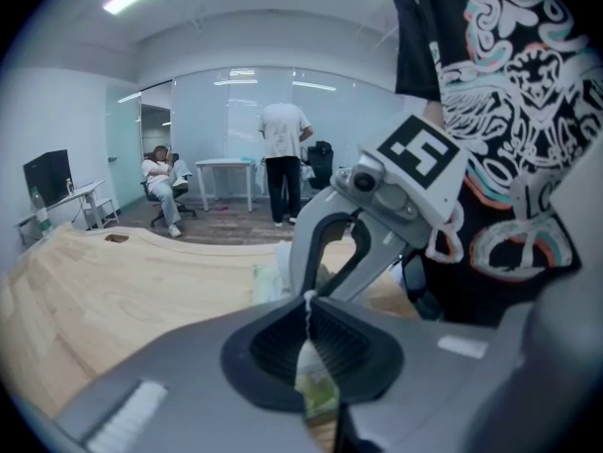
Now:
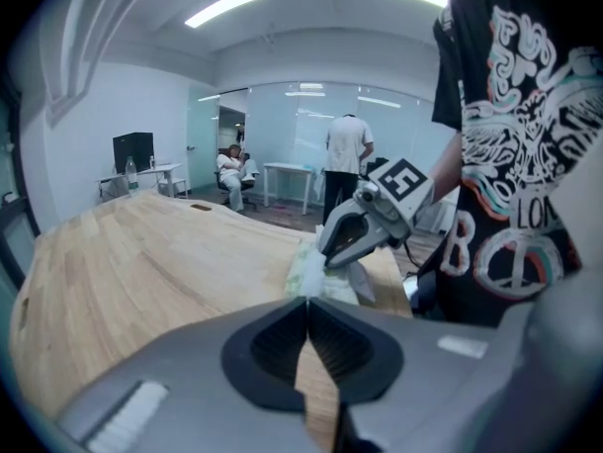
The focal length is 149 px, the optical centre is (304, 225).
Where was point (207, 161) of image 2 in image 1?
[132, 171]
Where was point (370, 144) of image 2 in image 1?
[307, 129]
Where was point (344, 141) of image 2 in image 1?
[282, 128]
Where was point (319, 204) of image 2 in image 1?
[264, 197]
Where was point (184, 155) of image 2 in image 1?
[106, 169]
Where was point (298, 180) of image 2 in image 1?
[236, 175]
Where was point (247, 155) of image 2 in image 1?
[176, 156]
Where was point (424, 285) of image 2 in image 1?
[411, 273]
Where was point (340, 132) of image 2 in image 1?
[276, 119]
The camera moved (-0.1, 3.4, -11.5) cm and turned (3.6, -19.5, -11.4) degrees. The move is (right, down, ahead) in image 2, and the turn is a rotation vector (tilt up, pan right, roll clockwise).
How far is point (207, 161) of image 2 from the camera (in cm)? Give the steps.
Same point in image 1: (132, 171)
Lens distortion: too large to triangulate
Estimated depth: about 305.2 cm
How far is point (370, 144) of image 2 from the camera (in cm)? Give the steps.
Same point in image 1: (307, 129)
Lens distortion: too large to triangulate
Estimated depth: about 156.2 cm
